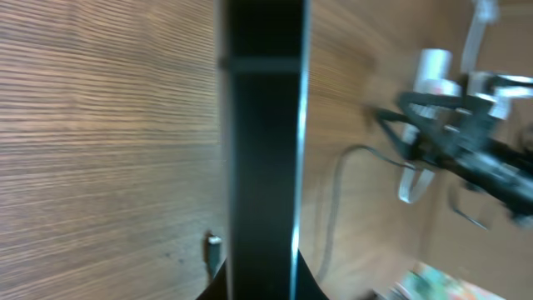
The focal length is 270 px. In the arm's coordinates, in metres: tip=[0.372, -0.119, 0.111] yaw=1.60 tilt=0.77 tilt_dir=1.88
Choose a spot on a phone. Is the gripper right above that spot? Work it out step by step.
Phone: pixel (262, 141)
Spot straight below the gripper: (140, 165)
Error right in the picture: about -0.023 m (as if seen from straight overhead; perspective puts the point's pixel right of the landing spot)
Error up in the picture: about 0.046 m
Picture right, in the arm's axes = (cos(yaw), sin(yaw)) = (cos(1.60), sin(1.60)) = (-0.029, 1.000)
Picture up, in the arm's axes = (-sin(yaw), cos(yaw)) = (-1.000, -0.029)
Move = error right * picture right + error up * picture up = -0.023 * (-0.029, 1.000) + 0.046 * (-1.000, -0.029) = (-0.045, -0.024) m
Goal = tip + move = (0.372, -0.119) + (-0.045, -0.024) = (0.327, -0.143) m
Length of the move = sqrt((-0.045)^2 + (-0.024)^2) = 0.051 m
Lined up (within 0.02 m)? 0.051 >= 0.02, so no
